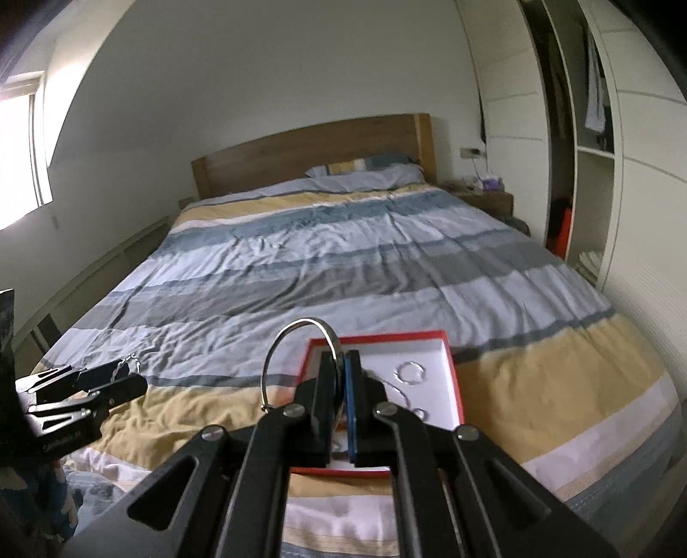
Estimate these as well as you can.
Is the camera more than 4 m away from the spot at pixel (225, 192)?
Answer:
Nope
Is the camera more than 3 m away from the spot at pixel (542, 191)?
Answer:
Nope
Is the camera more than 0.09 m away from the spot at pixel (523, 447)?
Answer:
Yep
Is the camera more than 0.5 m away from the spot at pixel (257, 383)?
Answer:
Nope
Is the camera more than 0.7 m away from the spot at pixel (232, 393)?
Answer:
Nope
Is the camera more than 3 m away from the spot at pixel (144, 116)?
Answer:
Nope
